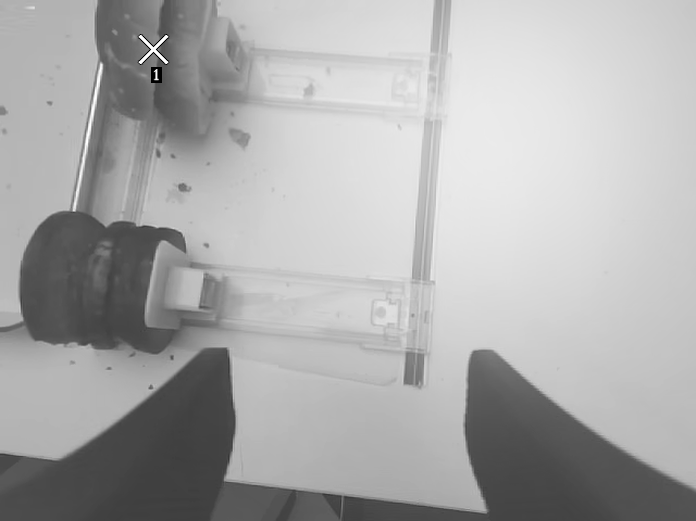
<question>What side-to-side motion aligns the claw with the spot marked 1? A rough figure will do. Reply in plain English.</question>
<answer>Something like 3 in left.</answer>
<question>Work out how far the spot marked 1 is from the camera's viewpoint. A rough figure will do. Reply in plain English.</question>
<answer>Roughly 9 in.</answer>
